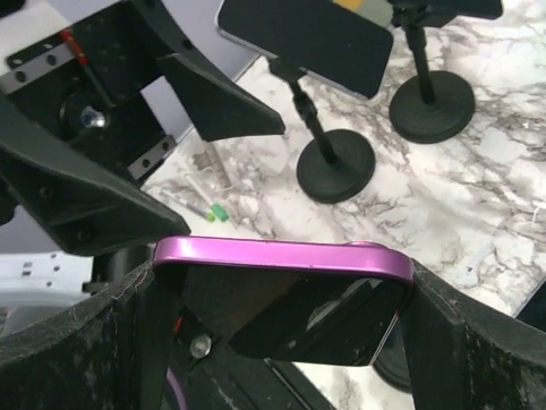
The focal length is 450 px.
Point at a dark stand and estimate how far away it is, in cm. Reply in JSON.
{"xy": [337, 164], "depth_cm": 59.8}
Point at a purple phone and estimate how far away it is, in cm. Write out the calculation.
Location: (298, 302)
Opposite edges: (182, 298), (402, 305)
Apparent size = √((402 − 182)² + (305 − 298)²) = 220 px
True size ≈ 6.4 cm
Distance from the camera = focal length × true size ÷ apparent size = 450 × 6.4 ÷ 220 = 13.1 cm
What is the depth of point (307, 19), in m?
0.364
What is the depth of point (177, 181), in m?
0.735
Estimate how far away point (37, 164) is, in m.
0.201
